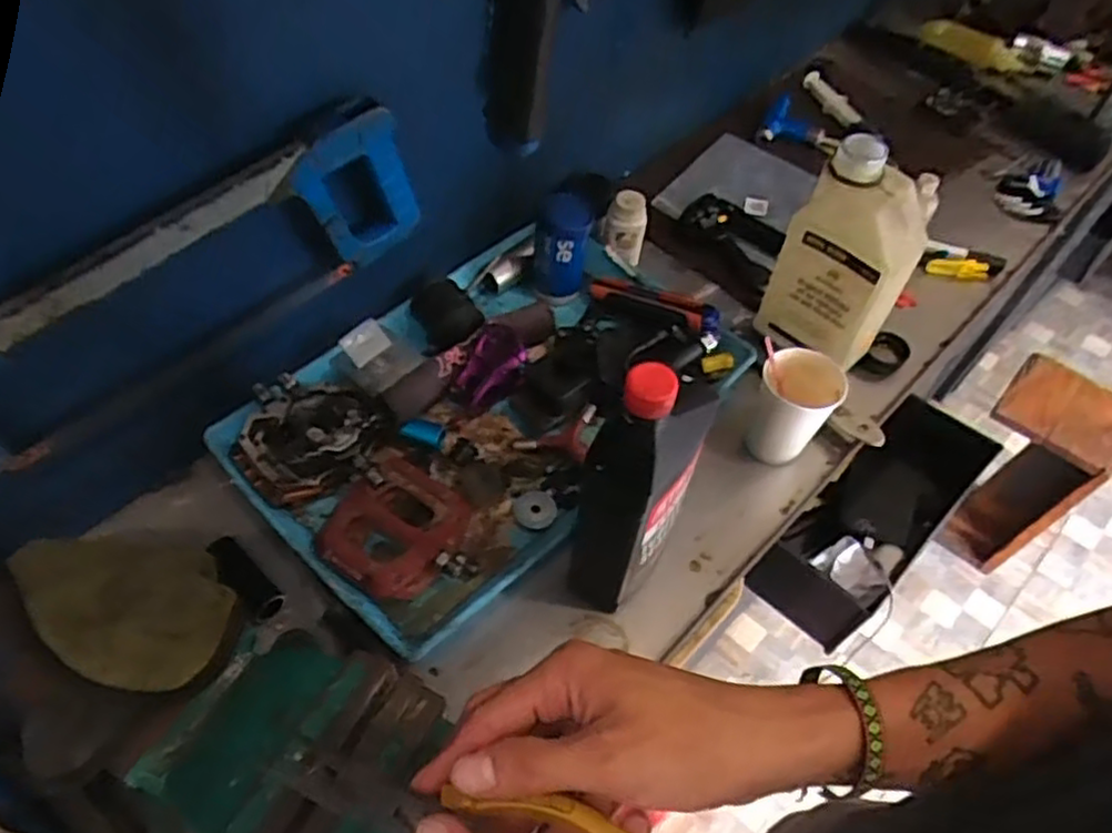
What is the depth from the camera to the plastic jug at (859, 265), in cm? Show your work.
Edges: (882, 138), (775, 340)
Actual span across the line of sight ≈ 20.8 cm
Apparent span = √((882 - 775)² + (340 - 138)²) = 229 px
Focal length ≈ 750 px
Distance from the camera = focal length × actual span / apparent span = 750 × 20.8 / 229 = 68.1 cm
